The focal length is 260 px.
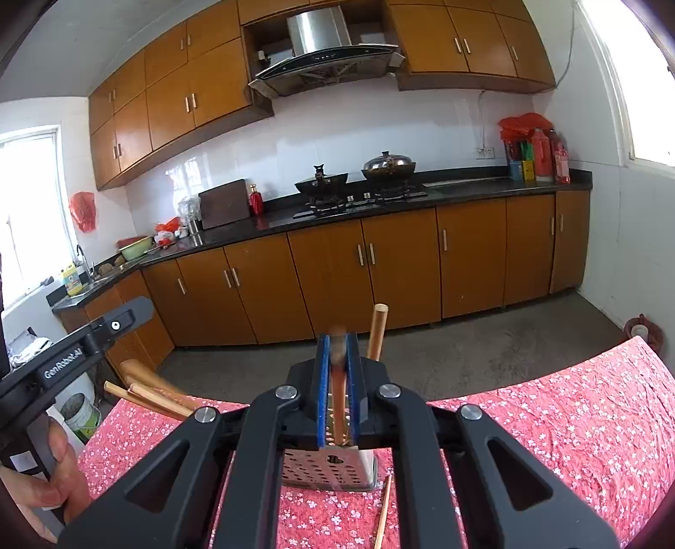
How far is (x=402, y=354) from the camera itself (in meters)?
1.352

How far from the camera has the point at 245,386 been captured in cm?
132.5

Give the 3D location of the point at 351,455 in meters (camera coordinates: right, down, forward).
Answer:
(0.012, 0.163, 0.196)

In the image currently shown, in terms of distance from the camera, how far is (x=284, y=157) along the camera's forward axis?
1692 mm

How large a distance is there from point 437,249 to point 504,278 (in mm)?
488

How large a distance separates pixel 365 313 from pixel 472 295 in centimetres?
64.1

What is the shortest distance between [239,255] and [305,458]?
1.300 meters

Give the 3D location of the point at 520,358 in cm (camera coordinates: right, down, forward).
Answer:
(93.8, 43.0, 106.2)

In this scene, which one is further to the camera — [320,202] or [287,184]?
[287,184]

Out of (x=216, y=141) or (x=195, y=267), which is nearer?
(x=195, y=267)

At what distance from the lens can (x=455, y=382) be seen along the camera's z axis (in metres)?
1.077

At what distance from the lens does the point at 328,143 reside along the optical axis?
5.362ft

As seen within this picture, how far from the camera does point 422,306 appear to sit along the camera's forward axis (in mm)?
1429

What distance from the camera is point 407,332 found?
1521mm

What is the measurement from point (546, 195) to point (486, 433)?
162.1 cm

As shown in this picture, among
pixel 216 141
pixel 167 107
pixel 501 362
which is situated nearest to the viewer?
pixel 501 362

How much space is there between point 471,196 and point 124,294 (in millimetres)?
2138

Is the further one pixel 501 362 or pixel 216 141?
pixel 216 141

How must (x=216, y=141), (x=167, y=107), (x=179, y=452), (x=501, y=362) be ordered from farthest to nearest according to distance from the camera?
(x=216, y=141)
(x=167, y=107)
(x=501, y=362)
(x=179, y=452)

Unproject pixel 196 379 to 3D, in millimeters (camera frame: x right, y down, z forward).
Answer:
(-898, 668, 1412)

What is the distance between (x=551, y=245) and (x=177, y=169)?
2.770m

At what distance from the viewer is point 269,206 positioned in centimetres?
180.8

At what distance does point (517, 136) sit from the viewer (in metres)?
1.305
